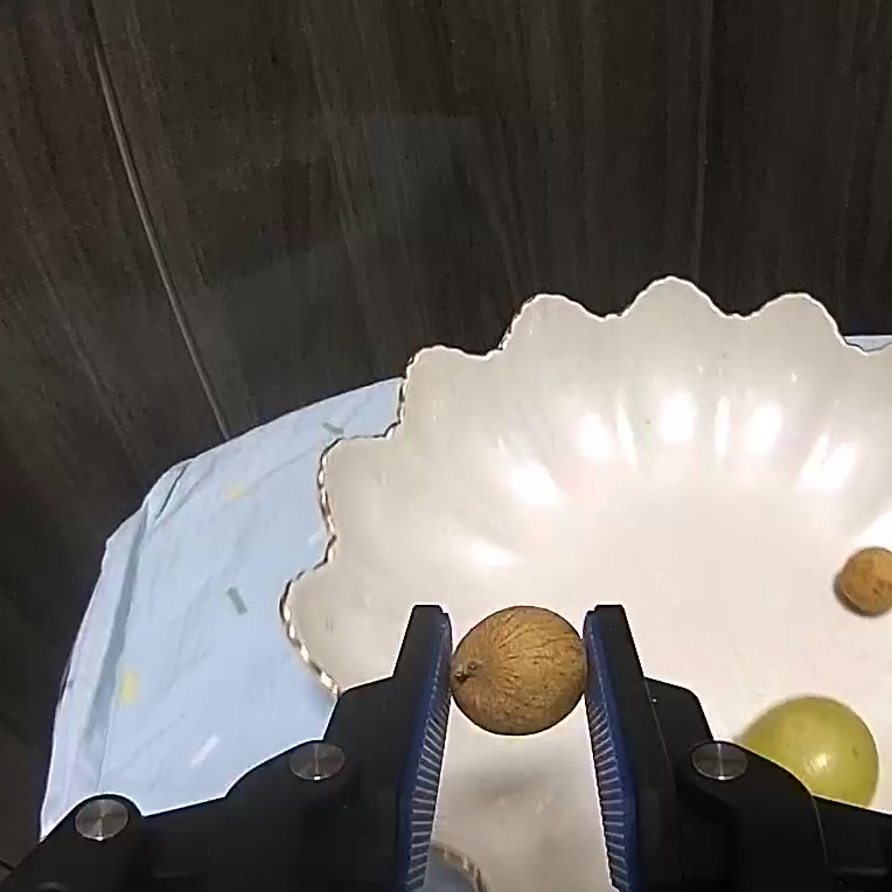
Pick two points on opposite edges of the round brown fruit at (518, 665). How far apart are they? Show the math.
Real size: about 2.1 cm
Opposite edges: (518, 606), (518, 736)
Apparent size = 736 - 606 = 130 px
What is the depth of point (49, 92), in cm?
25.3
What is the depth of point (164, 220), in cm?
32.8
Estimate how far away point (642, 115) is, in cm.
50.4
